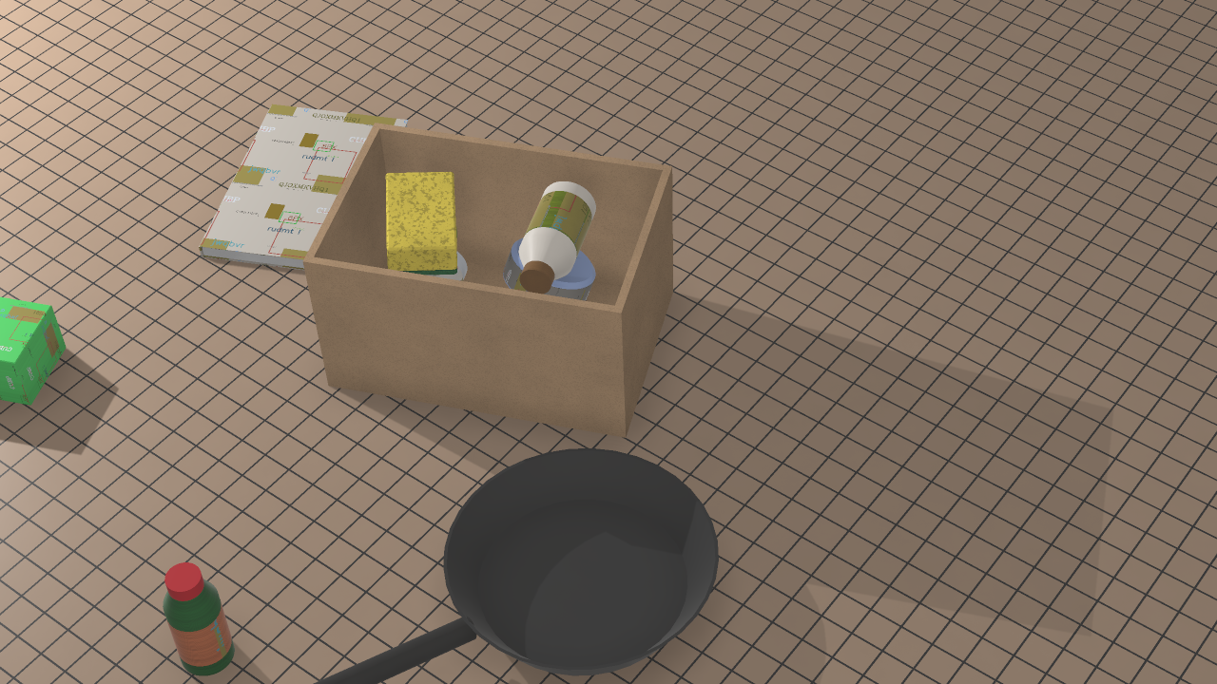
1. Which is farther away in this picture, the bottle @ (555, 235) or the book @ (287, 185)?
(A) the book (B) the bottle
A
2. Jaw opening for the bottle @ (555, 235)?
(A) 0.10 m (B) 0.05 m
B
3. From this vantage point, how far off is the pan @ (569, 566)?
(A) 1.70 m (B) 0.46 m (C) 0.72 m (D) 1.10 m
A
